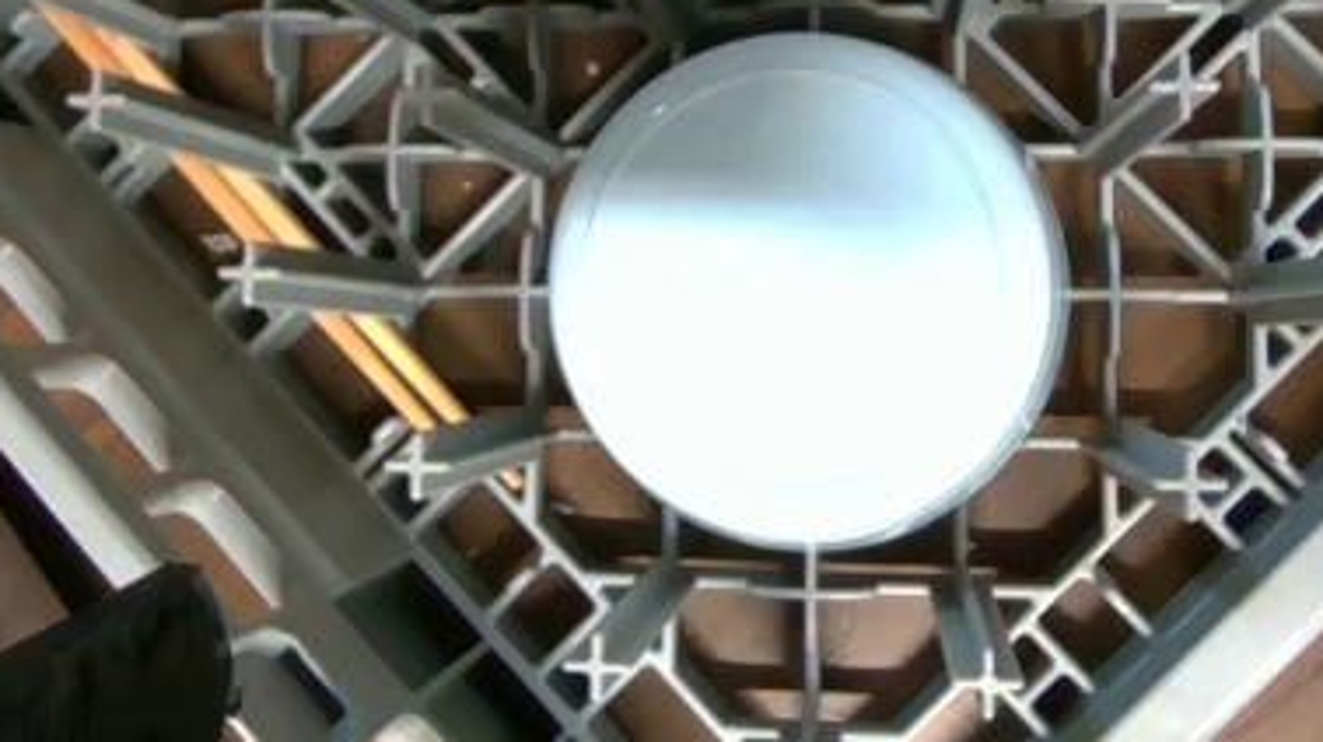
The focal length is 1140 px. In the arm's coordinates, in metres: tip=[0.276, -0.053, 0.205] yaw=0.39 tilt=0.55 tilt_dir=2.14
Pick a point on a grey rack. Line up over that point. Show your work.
Grey rack: pixel (404, 659)
Going straight down, the gripper lands at: (837, 500)
Gap right in the picture ≈ -0.104 m
Gap up in the picture ≈ -0.044 m
Picture right, in the arm's axes = (cos(yaw), sin(yaw)) = (cos(0.39), sin(0.39)) = (0.925, 0.380)
Picture up, in the arm's axes = (-sin(yaw), cos(yaw)) = (-0.380, 0.925)
Move = gap right * picture right + gap up * picture up = -0.104 * (0.925, 0.380) + (-0.044) * (-0.380, 0.925) = (-0.079, -0.080) m
Goal = tip + move = (0.276, -0.053) + (-0.079, -0.080) = (0.197, -0.133) m
Length of the move = sqrt((-0.079)^2 + (-0.080)^2) = 0.112 m
Already lined up (within 0.02 m)? 0.112 >= 0.02, so no
